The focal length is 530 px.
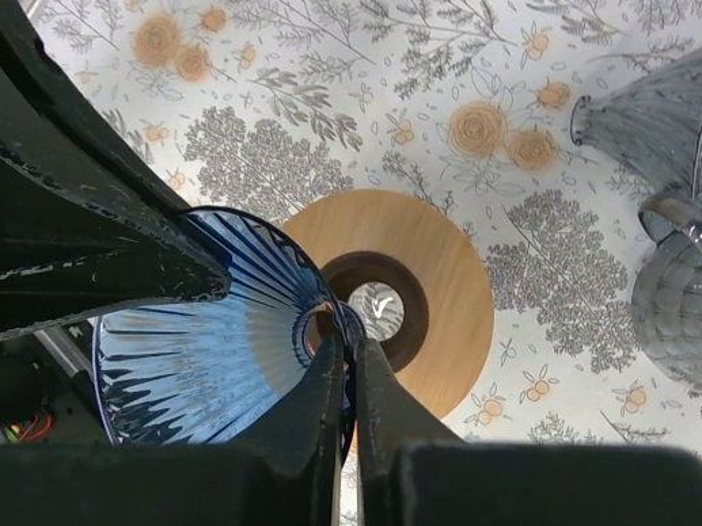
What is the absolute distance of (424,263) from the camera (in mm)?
244

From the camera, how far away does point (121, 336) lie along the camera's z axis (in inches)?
6.96

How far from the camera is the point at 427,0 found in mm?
391

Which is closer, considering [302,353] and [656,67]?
[302,353]

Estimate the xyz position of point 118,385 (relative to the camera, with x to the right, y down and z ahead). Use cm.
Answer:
(-7.7, 4.1, 17.5)

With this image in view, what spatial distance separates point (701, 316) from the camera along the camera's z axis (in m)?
0.26

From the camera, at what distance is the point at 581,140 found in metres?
0.35

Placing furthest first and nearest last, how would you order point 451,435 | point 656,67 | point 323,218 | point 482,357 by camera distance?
point 656,67
point 323,218
point 482,357
point 451,435

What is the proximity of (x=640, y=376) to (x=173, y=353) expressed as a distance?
30.5 cm

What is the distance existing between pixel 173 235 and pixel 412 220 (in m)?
0.12

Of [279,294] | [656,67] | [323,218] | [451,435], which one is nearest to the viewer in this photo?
[451,435]

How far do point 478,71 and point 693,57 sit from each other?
136 mm

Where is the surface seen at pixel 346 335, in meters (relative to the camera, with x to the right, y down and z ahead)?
(-0.001, 0.020, 0.145)

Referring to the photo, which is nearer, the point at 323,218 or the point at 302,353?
the point at 302,353

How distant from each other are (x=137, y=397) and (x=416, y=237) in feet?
0.44

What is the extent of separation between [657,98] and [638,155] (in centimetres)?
3.2

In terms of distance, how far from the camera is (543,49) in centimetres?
36.8

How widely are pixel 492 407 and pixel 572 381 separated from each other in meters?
0.06

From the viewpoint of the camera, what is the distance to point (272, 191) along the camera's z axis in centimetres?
42.3

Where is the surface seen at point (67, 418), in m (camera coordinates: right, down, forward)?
(-0.254, 0.139, 0.468)

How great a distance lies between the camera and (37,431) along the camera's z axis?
0.48 m

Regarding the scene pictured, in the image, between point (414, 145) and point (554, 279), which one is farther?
point (414, 145)

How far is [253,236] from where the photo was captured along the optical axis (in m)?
0.16
